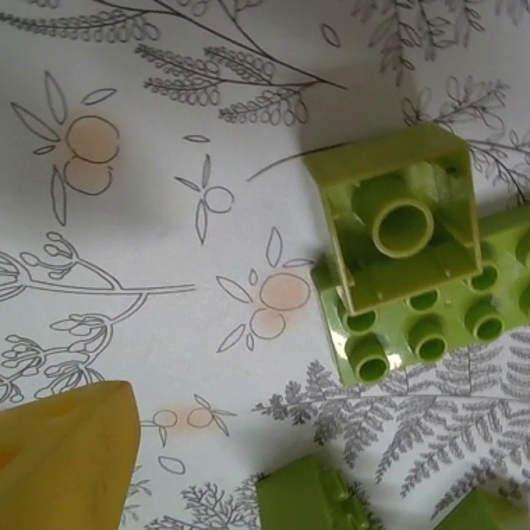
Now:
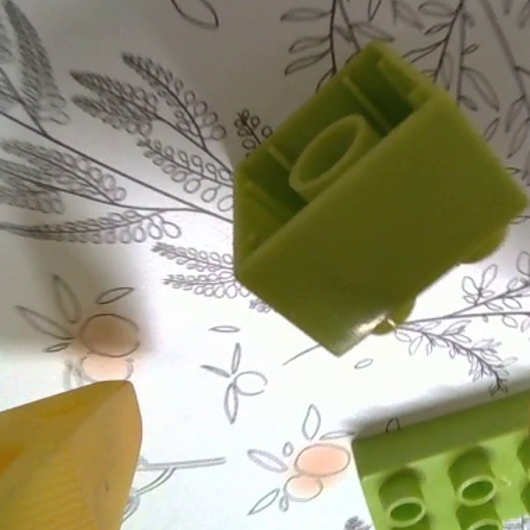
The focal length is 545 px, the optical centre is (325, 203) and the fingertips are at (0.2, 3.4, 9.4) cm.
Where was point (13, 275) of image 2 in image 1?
[9, 71]
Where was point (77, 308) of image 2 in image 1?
[65, 108]
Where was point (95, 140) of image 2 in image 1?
out of view
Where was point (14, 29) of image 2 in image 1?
out of view
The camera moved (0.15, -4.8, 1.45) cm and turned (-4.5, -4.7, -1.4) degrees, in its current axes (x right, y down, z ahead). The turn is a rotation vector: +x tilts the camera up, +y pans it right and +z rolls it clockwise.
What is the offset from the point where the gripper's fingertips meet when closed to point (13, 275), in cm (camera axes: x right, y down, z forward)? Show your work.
Match in image 1: (9, 71)
Lens distortion: small
Corrected for the turn = (9, 71) rotated by (4.5, 4.7, 1.4) degrees = (64, 24)
Parallax in y = 24 - 275 = -251 px
Pixels from centre = 24 - 203 = -179 px
Depth = (focal length · move down - pixels from centre · move ahead) / parallax = (545 · (-4.8) - (-179) · 1.45) / (-251) = (-2616 - (-259.55)) / (-251) = -2356.45 / (-251) = 9.4 cm
Right of the camera = (x - centre x) · depth / focal length = (13 - 325) · 9.4 / 545 = -5.4 cm
Down from the camera = (y - centre y) · depth / focal length = (275 - 203) · 9.4 / 545 = 1.2 cm
From the fingertips = (right, down, depth) - fingertips = (-5.4, 1.2, 9.4) - (0.2, 3.4, 9.4) = (-5.6, -2.2, 0.0) cm
Between the fingers? no
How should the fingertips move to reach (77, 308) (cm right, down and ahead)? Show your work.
Match in image 1: (65, 108)
Lens distortion: small
Corrected for the turn = (65, 108) rotated by (4.5, 4.7, 1.4) degrees = (117, 62)
Parallax in y = 62 - 308 = -246 px
Pixels from centre = 62 - 203 = -141 px
Depth = (focal length · move down - pixels from centre · move ahead) / parallax = (545 · (-4.8) - (-141) · 1.45) / (-246) = (-2616 - (-204.45)) / (-246) = -2411.55 / (-246) = 9.8 cm
Right of the camera = (x - centre x) · depth / focal length = (77 - 325) · 9.8 / 545 = -4.5 cm
Down from the camera = (y - centre y) · depth / focal length = (308 - 203) · 9.8 / 545 = 1.9 cm
From the fingertips = (right, down, depth) - fingertips = (-4.5, 1.9, 9.8) - (0.2, 3.4, 9.4) = (-4.7, -1.5, 0.4) cm
Between the fingers? maybe
